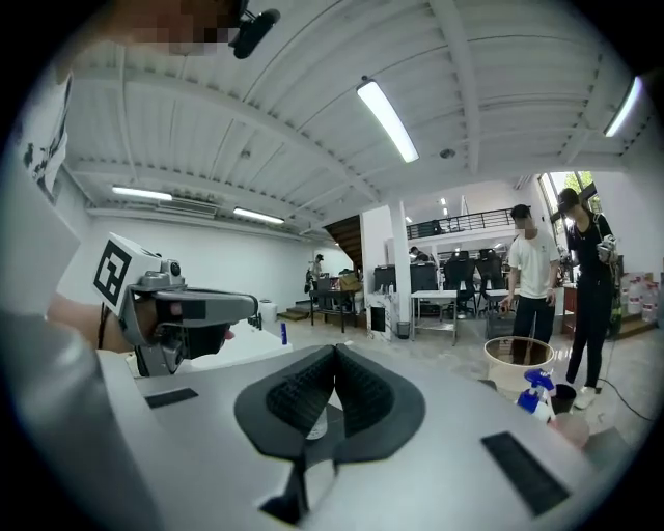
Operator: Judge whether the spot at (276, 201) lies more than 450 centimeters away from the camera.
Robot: No.
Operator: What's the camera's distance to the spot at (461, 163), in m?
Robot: 2.104
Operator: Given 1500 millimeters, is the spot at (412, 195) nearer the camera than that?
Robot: No.
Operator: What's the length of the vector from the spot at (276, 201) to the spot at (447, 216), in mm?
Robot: 8702
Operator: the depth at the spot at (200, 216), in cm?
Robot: 309.2
